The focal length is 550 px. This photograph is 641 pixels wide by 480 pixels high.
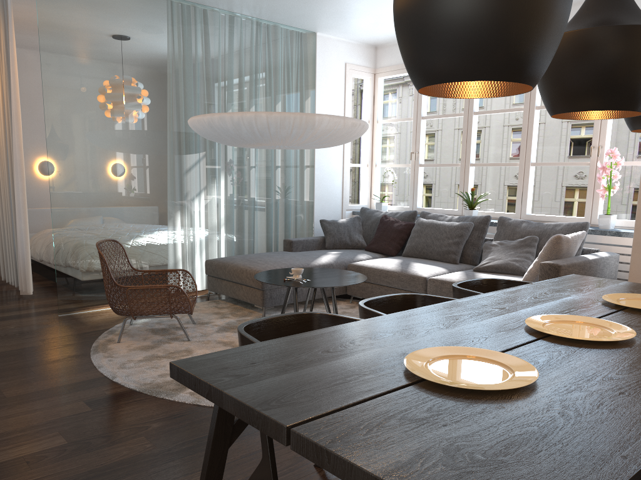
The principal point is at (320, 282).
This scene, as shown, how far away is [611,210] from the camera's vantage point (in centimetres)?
5407

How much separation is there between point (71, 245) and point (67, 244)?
1.2 inches

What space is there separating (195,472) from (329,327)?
0.89 meters

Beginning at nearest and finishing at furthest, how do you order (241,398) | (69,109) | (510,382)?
(241,398) → (510,382) → (69,109)

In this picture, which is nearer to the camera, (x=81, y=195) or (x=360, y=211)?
(x=81, y=195)

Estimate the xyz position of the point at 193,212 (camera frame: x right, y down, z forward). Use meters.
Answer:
(-1.25, -0.68, 5.44)

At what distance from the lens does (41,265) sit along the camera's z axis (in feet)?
21.7

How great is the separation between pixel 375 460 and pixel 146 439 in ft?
5.94

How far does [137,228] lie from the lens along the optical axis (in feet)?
16.7

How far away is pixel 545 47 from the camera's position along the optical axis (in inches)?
47.9

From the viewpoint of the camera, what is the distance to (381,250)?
18.8 feet

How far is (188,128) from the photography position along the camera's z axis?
5280 millimetres

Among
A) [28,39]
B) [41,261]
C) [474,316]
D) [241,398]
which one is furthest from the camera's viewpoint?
[28,39]

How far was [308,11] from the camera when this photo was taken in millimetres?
5355

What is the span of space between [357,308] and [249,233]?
1.54m

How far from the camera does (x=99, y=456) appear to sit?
238 centimetres

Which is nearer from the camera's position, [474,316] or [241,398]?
[241,398]

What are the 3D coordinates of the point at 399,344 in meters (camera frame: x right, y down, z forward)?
(0.25, 0.20, 1.76)

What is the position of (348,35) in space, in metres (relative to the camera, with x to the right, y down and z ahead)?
(0.31, -2.77, 6.21)

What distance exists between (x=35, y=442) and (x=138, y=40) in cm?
370

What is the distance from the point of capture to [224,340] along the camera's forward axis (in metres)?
4.07

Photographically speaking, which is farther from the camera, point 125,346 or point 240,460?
point 125,346

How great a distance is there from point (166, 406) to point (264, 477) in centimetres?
128
